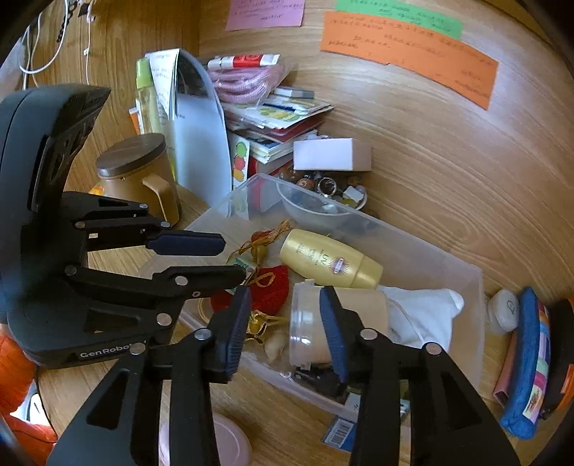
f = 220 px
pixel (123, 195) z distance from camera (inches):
7.3
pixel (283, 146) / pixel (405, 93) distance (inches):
6.1
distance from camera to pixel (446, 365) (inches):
2.1
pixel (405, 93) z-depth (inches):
7.0
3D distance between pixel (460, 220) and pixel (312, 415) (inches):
10.6
